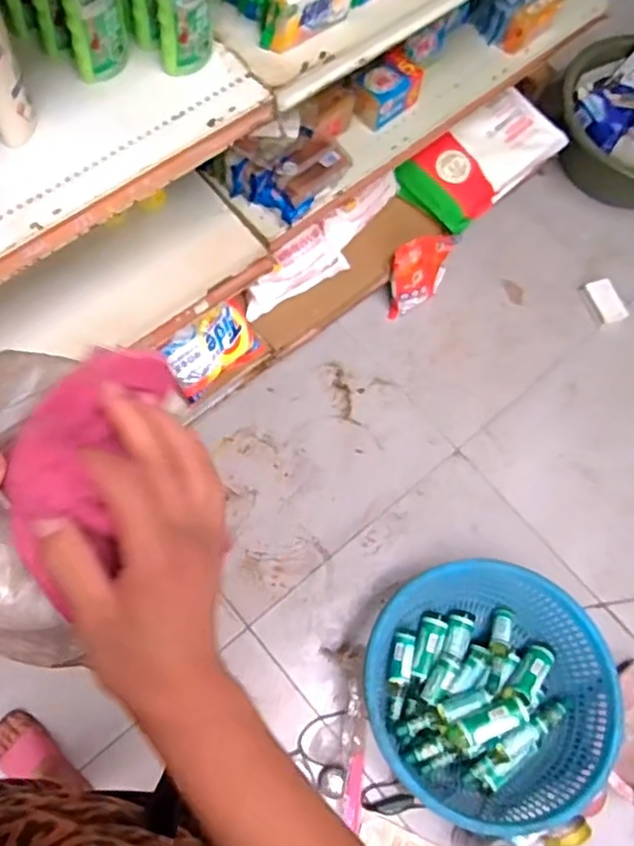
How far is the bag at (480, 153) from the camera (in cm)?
150.3
